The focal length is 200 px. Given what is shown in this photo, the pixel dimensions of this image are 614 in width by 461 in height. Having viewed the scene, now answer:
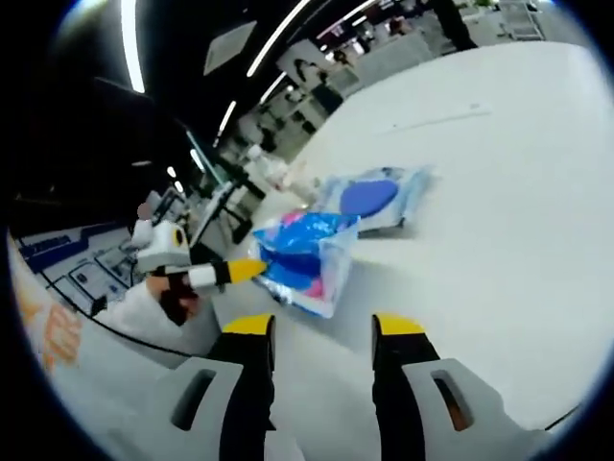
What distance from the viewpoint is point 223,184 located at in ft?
2.029

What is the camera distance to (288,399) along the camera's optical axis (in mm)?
177

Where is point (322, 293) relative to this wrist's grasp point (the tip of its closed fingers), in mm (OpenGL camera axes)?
(-8, -5, -48)

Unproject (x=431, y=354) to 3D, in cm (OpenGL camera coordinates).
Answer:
(4.1, -4.7, -5.4)

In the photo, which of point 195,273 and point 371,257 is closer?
point 195,273

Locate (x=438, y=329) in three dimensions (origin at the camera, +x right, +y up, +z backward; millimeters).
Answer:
(103, -89, -135)

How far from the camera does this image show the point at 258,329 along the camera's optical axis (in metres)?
0.077

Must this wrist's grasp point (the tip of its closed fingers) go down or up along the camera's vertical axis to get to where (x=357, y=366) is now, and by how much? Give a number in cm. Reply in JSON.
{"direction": "down", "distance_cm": 8.3}

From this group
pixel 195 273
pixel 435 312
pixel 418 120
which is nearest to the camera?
pixel 435 312

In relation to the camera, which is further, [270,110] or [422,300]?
[270,110]

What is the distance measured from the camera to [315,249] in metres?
0.193

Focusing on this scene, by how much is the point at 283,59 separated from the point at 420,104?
15.523ft

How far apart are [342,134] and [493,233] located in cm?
55.3

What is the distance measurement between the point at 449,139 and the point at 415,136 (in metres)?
0.078

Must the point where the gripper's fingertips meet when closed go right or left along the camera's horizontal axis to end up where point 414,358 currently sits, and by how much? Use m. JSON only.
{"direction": "right", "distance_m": 0.023}

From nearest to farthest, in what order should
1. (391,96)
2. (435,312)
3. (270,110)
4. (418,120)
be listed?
(435,312) → (418,120) → (391,96) → (270,110)

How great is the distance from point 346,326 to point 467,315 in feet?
0.421

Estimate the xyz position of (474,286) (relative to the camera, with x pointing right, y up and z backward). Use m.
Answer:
(0.136, -0.053, -0.133)

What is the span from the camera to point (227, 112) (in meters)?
3.965

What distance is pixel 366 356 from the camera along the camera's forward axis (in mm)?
164

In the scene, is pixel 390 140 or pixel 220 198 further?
pixel 220 198

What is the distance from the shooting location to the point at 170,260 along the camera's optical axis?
202mm

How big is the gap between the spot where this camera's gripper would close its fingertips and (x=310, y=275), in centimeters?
7.5

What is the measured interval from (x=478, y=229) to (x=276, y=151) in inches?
187.87

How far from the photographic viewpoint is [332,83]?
2347 millimetres

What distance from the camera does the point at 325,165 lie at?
0.529 m

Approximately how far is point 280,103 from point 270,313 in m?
4.834
